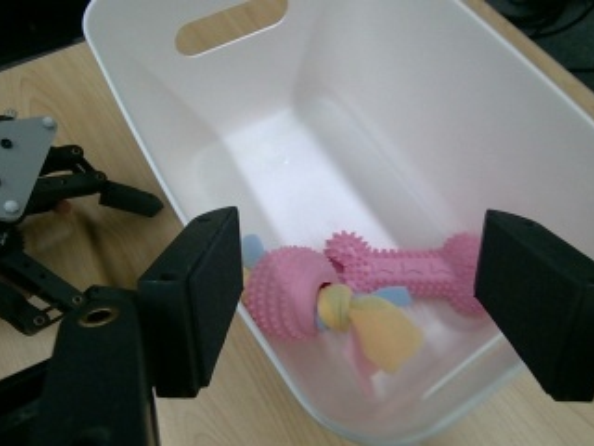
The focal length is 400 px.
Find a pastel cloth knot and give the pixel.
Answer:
(379,329)

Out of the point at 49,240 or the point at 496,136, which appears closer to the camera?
the point at 496,136

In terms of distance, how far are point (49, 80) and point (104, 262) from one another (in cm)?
19.8

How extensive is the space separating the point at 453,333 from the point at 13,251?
0.906 feet

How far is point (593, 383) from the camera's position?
6.9 cm

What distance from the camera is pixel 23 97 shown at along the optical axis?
1.243 feet

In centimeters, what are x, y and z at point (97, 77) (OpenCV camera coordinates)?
(-18.5, -13.6, 38.7)

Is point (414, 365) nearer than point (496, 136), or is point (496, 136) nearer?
point (496, 136)

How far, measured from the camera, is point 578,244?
19.7 centimetres

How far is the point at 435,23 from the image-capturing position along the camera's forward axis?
9.09 inches

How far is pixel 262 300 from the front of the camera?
229 mm

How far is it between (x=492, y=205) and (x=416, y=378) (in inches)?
4.83

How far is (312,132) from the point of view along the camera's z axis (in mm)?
352

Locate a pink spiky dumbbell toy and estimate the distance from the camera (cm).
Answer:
(398,266), 26.7 cm

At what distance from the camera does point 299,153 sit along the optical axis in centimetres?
34.3

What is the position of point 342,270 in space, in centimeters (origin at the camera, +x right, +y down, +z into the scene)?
(3.1, 3.2, 27.1)

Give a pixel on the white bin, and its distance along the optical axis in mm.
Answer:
[379,103], 316 mm

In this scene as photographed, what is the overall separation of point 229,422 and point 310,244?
132 millimetres

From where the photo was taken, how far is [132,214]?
0.326 meters

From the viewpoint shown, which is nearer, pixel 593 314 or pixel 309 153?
pixel 593 314
